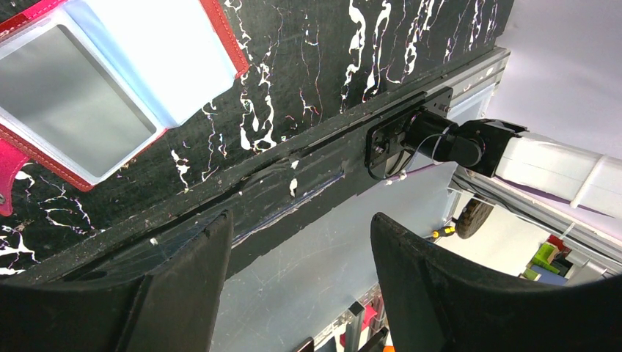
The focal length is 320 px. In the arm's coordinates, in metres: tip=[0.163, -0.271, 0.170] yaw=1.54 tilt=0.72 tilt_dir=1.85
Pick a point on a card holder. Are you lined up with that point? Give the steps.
Card holder: pixel (108, 75)
Where the gripper would land if lowered vertically: (177, 109)
Error right in the image ≈ -0.036 m
Error up in the image ≈ 0.035 m
Image right, in the arm's axes = (cos(yaw), sin(yaw)) = (cos(1.54), sin(1.54)) = (0.031, 1.000)
Image up, in the arm's axes = (-sin(yaw), cos(yaw)) = (-1.000, 0.031)
Move = error right · image right + error up · image up = -0.036 · (0.031, 1.000) + 0.035 · (-1.000, 0.031) = (-0.036, -0.035) m
Target = tip + move = (0.163, -0.271) + (-0.036, -0.035) = (0.127, -0.306) m
Length of the move = √((-0.036)² + (-0.035)²) = 0.050 m
Lined up (within 0.02 m)? 0.050 ≥ 0.02, so no
